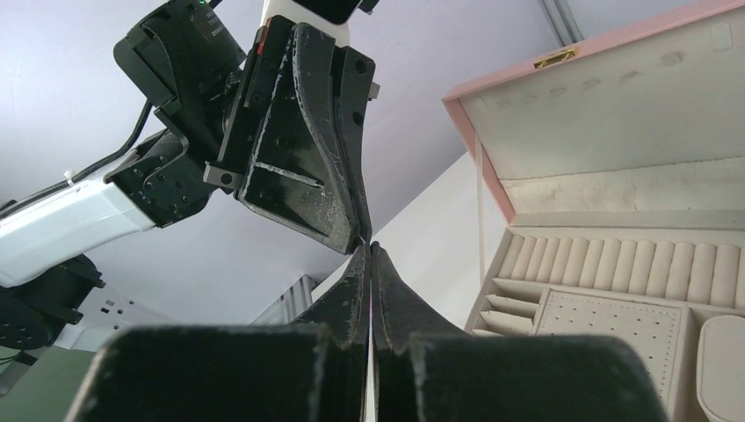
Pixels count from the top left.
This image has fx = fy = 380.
- Range to the box lid @ (x=603, y=125)? Roughly is fine.
- about 32 centimetres
- Lateral offset, tool tip to the box lid @ (x=603, y=125)? Roughly is fine.
- right by 20 centimetres
